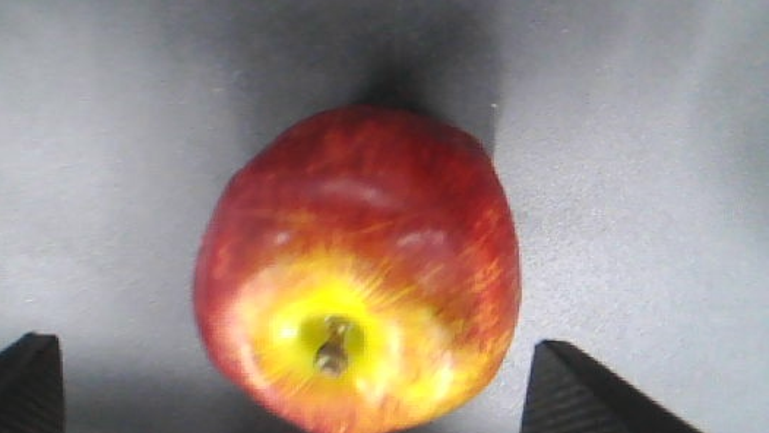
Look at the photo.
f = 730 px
* **in-plane offset from the gripper's centerline to the apple:** Right 10 mm, up 12 mm
* **the apple distance along gripper axis:** 22 mm
